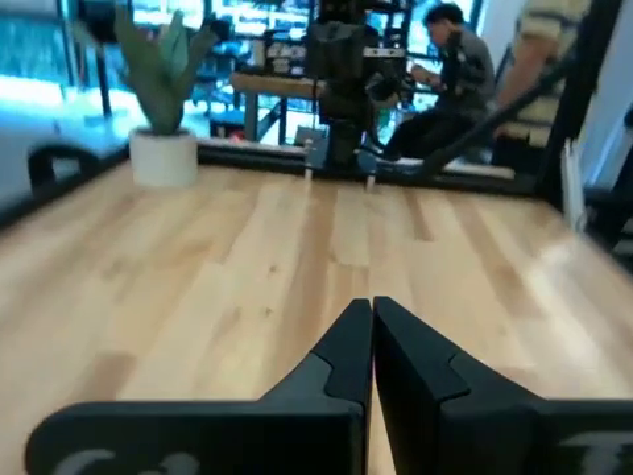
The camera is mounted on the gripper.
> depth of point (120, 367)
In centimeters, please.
31.1 centimeters
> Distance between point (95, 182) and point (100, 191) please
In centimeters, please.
3.8 centimeters
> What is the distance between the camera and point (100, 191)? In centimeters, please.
60.5 centimeters
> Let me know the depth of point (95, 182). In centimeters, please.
63.2 centimeters
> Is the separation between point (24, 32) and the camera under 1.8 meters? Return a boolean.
false
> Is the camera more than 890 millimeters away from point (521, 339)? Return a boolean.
false
